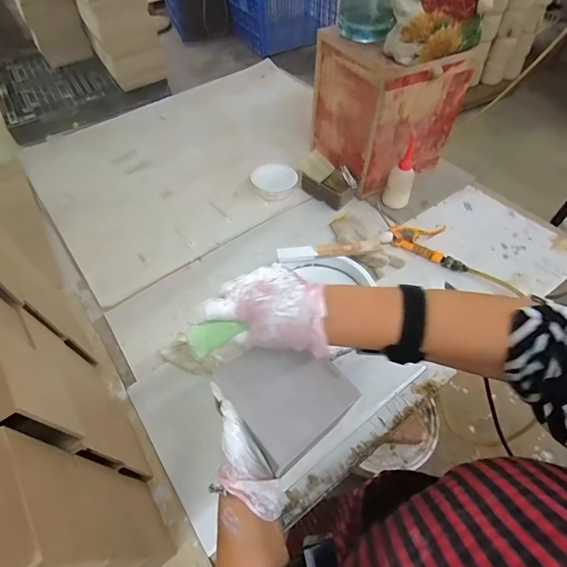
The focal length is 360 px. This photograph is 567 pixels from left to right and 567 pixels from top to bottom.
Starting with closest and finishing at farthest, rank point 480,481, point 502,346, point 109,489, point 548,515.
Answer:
1. point 548,515
2. point 480,481
3. point 502,346
4. point 109,489

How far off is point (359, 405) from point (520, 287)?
0.45 meters

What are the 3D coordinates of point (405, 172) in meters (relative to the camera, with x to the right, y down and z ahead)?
(0.282, -0.257, 0.833)

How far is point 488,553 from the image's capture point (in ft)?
0.67

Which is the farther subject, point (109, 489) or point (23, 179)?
point (23, 179)

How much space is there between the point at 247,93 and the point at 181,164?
48.2 cm

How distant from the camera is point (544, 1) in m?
1.98

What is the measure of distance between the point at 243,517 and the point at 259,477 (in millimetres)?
35

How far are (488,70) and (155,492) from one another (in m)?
2.79

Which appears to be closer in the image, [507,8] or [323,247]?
[323,247]

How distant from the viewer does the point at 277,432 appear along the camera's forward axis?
33.9 centimetres

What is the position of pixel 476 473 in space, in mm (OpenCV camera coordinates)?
(147, 144, 272)

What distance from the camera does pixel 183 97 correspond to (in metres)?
1.24

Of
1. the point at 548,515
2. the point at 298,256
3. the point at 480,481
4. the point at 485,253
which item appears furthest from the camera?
the point at 485,253

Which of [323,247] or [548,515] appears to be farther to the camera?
[323,247]

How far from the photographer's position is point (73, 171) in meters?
1.00

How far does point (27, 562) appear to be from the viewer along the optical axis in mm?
227

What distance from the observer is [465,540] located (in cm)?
22.0

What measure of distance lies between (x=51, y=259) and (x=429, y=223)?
35.12 inches

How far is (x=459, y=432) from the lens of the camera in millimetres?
1147

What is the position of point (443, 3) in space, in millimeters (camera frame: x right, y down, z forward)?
(281, -492, 631)

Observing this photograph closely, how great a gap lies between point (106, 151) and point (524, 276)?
112.4 centimetres

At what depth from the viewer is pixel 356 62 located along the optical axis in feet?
2.41
